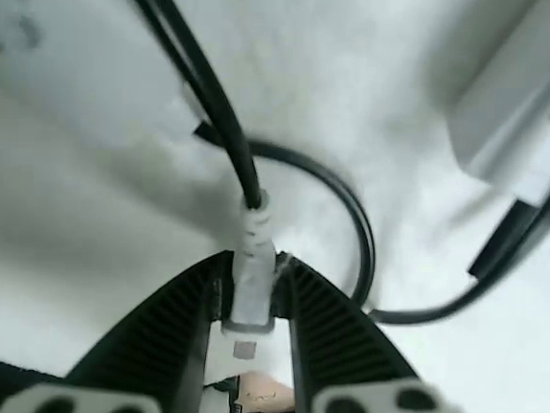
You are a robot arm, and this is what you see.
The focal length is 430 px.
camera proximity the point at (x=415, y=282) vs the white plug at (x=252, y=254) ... the white plug at (x=252, y=254)
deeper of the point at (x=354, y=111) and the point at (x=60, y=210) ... the point at (x=60, y=210)
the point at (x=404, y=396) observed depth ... 77 millimeters
